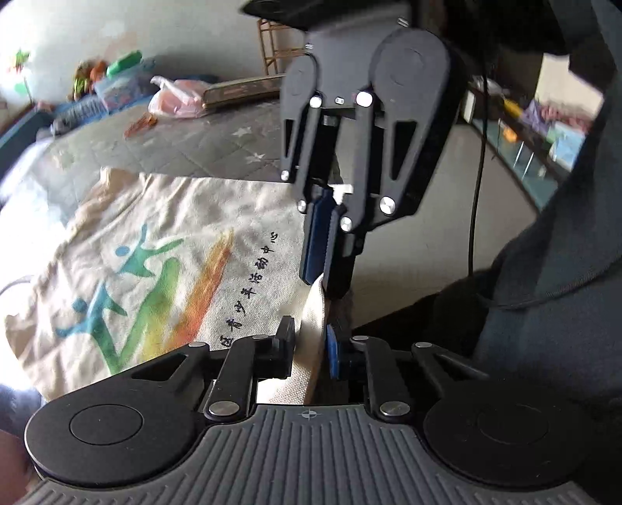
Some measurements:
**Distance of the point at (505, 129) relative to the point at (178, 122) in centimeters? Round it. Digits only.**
164

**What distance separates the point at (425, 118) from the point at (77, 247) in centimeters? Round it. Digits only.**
33

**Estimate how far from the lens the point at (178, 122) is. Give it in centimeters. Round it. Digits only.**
39

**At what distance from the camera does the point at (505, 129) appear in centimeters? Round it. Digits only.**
125

